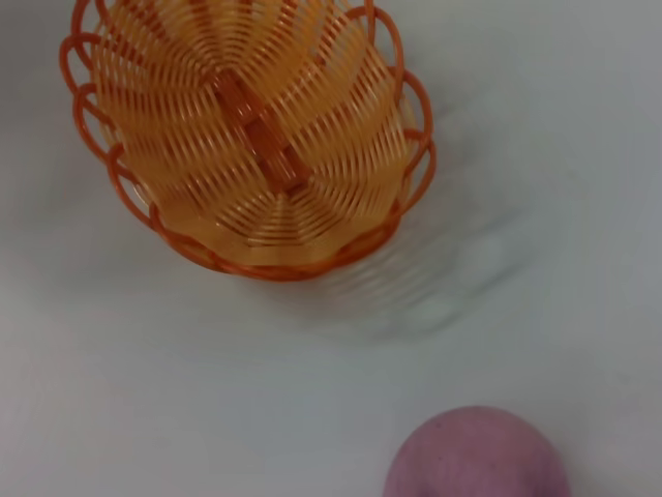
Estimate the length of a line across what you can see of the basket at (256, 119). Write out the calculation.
True size: about 12.7 cm
Edges: (85, 140), (431, 140)
Apparent size = 431 - 85 = 346 px
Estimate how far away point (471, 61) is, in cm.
29.1
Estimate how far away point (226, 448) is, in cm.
22.4
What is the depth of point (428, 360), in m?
0.233
